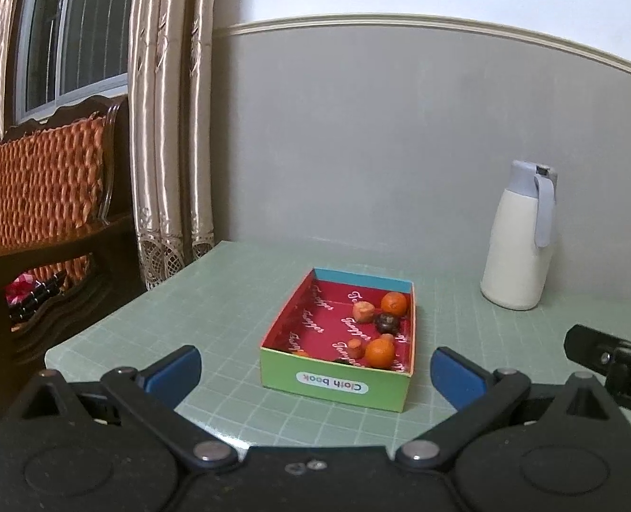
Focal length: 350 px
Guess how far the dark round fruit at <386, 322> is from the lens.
~0.497 meters
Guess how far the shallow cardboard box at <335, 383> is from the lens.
~0.357 meters
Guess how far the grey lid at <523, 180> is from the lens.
~0.517 meters
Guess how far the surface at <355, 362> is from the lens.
~0.437 meters
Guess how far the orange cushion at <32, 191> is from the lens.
~0.896 meters
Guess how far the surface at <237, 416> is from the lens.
~0.338 meters
